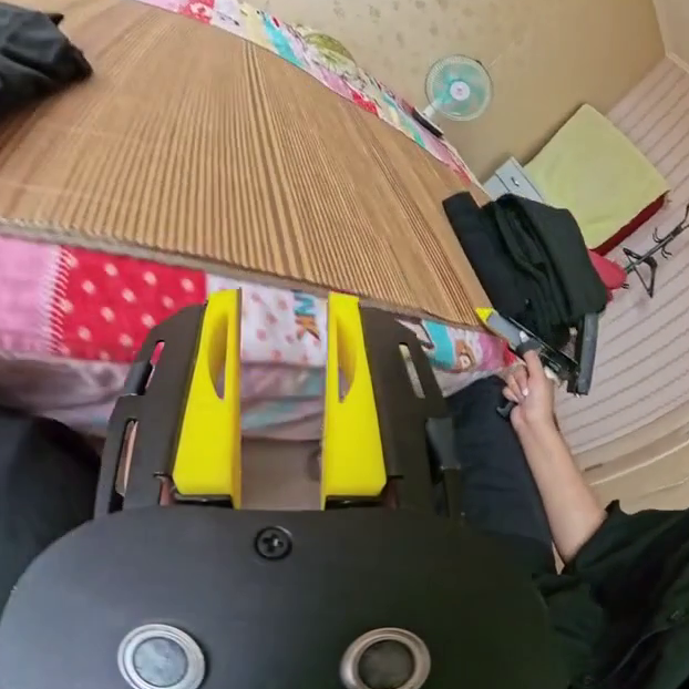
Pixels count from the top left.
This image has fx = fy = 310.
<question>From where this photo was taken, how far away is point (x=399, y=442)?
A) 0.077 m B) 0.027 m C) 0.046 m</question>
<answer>A</answer>
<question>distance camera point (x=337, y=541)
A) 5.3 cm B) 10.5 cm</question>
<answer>A</answer>
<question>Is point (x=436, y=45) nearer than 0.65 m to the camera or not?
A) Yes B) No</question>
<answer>B</answer>
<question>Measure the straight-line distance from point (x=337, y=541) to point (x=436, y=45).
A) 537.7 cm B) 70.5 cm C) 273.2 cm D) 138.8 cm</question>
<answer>C</answer>
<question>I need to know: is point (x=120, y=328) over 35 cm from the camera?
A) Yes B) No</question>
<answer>B</answer>
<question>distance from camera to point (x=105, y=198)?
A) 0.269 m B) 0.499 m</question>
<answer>A</answer>
